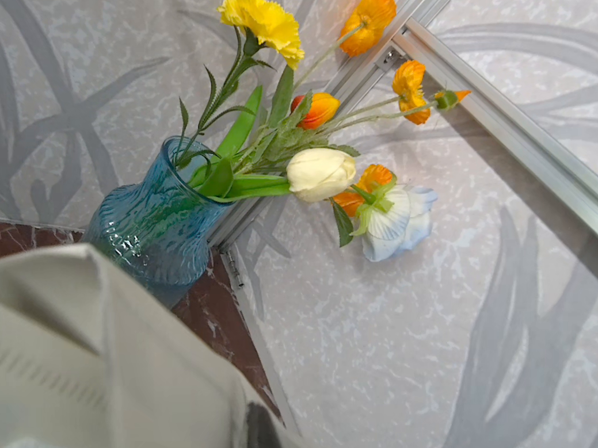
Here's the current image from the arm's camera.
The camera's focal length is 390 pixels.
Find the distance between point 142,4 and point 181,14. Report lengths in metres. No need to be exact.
0.04 m
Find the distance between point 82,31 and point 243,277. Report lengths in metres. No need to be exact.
0.40 m
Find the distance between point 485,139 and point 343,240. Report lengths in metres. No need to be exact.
0.18 m
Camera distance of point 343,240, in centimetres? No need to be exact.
44 cm
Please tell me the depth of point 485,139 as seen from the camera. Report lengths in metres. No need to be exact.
0.44 m
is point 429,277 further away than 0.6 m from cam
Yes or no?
no
